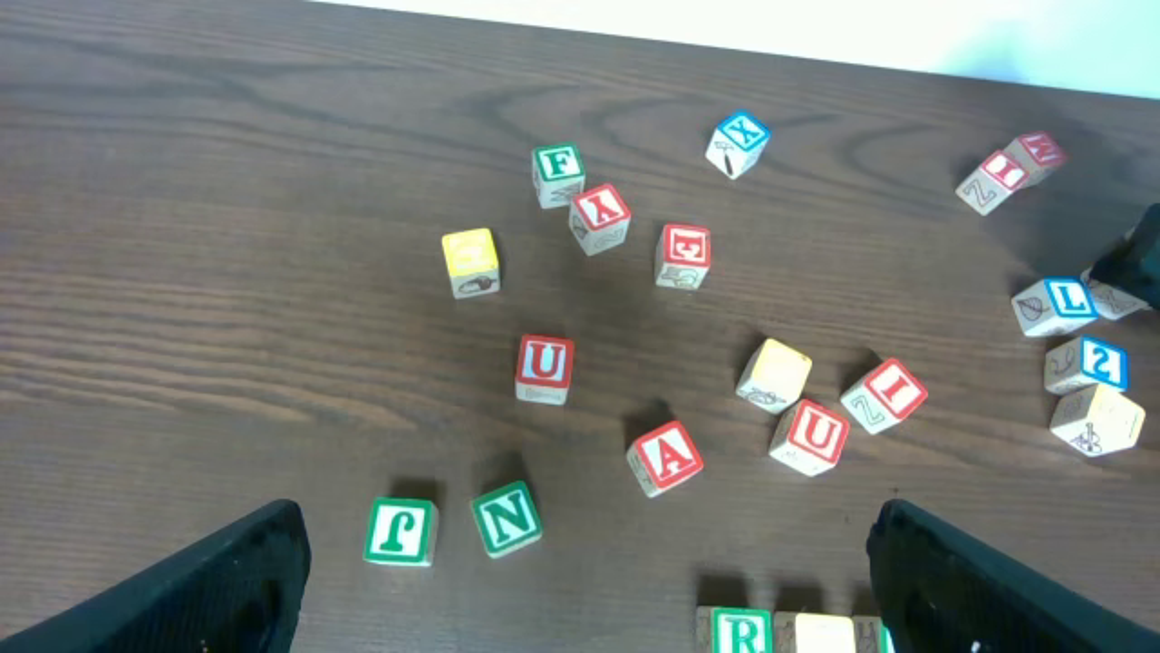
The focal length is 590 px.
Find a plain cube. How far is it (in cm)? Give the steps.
Location: (1097, 419)
Edges: (1078, 450), (1117, 393)
Apparent span = √((1117 - 1078)² + (450 - 393)²) = 69 px
Actual span ≈ 4.2 cm
Distance = focal length · actual span / apparent span = 590 · 4.2 / 69 = 35.9 cm
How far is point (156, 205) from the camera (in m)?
0.388
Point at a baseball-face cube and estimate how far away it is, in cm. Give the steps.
Location: (602, 216)
Edges: (588, 191), (611, 247)
Apparent span = √((611 - 588)² + (247 - 191)²) = 61 px
Actual span ≈ 4.0 cm
Distance = focal length · actual span / apparent span = 590 · 4.0 / 61 = 38.7 cm
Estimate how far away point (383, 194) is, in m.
0.408
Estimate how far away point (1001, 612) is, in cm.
6.3
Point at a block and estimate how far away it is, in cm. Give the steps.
Location: (780, 365)
Edges: (760, 407), (789, 348)
Apparent span = √((789 - 760)² + (407 - 348)²) = 66 px
Actual span ≈ 3.9 cm
Distance = focal length · actual span / apparent span = 590 · 3.9 / 66 = 34.9 cm
